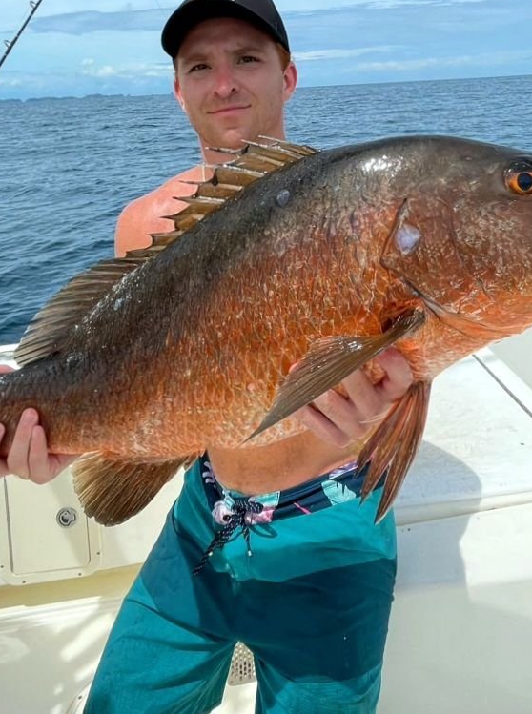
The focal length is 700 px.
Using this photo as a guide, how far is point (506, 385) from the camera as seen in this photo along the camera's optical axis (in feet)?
13.3

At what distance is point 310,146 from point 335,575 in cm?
141

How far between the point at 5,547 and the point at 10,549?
2 centimetres

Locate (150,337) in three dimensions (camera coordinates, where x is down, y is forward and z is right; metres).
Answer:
(-0.06, 1.98, -0.33)

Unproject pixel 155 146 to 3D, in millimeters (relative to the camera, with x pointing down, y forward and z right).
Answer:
(-9466, 30285, -4954)

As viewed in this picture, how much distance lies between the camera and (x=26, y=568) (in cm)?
355

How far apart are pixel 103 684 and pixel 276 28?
8.68ft

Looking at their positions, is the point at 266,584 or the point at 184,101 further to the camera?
the point at 184,101

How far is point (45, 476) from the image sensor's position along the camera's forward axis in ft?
7.00

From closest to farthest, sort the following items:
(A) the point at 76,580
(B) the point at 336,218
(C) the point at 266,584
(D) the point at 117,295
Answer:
(B) the point at 336,218
(D) the point at 117,295
(C) the point at 266,584
(A) the point at 76,580

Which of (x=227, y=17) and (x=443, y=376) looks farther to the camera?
(x=443, y=376)

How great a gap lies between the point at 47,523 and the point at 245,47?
2.40 metres

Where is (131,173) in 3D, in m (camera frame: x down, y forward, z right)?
(-6.21, 22.86, -4.56)

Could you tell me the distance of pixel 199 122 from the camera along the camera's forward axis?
3040 mm

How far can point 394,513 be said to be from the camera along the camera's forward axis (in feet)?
9.95

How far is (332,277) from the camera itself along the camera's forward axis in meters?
1.73

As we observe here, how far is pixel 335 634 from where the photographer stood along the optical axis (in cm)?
239

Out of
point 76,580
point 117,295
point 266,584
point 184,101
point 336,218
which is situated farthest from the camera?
point 76,580

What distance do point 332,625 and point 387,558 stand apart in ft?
0.99

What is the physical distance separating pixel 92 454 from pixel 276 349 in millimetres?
759

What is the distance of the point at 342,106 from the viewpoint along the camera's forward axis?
50293 millimetres

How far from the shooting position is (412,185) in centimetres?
170

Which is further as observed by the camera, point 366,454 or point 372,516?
point 372,516
